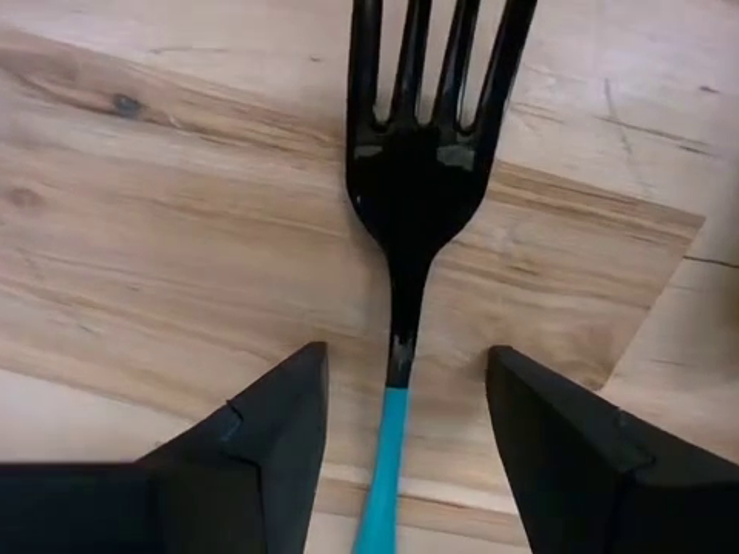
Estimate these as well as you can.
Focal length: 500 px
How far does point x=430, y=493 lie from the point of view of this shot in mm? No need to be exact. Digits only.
130

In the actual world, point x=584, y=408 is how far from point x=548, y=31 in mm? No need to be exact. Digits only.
58

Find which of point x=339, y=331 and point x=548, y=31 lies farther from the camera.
point x=339, y=331

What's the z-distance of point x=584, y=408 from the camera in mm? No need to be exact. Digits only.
73

